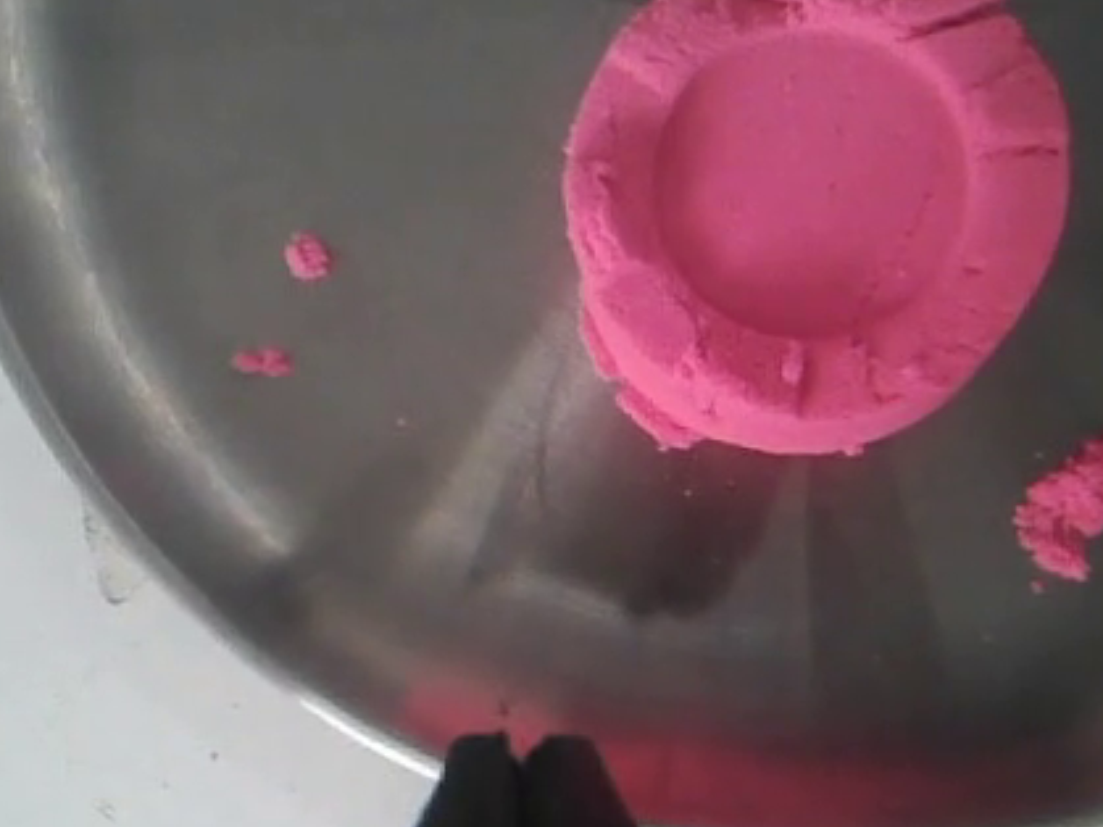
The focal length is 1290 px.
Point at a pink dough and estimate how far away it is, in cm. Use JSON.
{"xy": [814, 190], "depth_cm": 16.3}
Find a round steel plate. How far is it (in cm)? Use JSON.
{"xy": [146, 441], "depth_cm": 19.8}
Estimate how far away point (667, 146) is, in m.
0.17
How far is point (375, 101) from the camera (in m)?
0.20
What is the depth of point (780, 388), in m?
0.16
